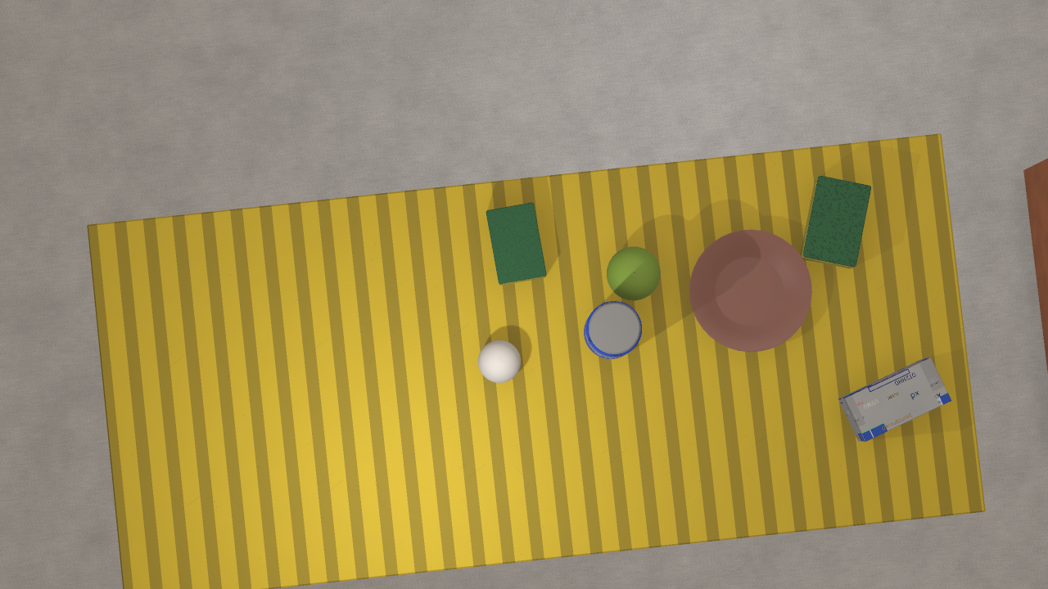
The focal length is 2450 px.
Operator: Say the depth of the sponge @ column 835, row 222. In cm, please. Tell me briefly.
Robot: Roughly 324 cm from the viewpoint.
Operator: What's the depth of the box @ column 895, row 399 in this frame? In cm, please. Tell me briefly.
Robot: Close to 319 cm.
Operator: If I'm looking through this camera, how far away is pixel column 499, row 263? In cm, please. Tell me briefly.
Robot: Depth: 324 cm.
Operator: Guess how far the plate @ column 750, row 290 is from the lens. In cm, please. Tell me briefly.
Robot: Roughly 327 cm.
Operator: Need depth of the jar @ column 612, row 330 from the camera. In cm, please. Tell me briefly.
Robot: Looks like 313 cm.
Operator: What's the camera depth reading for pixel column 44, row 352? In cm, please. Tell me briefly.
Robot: That's 414 cm.
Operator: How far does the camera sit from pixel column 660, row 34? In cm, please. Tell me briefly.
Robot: 418 cm or so.
